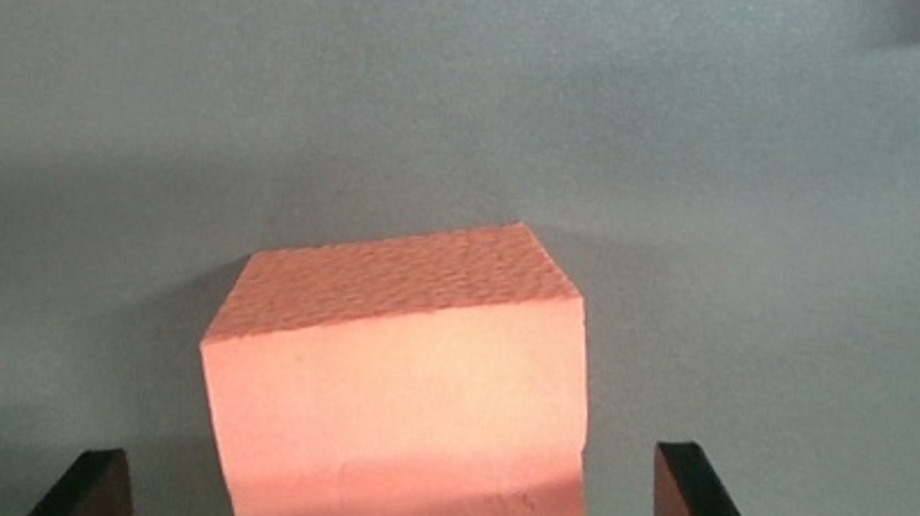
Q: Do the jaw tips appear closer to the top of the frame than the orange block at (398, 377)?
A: No.
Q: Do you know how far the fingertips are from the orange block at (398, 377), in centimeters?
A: ~3.3cm.
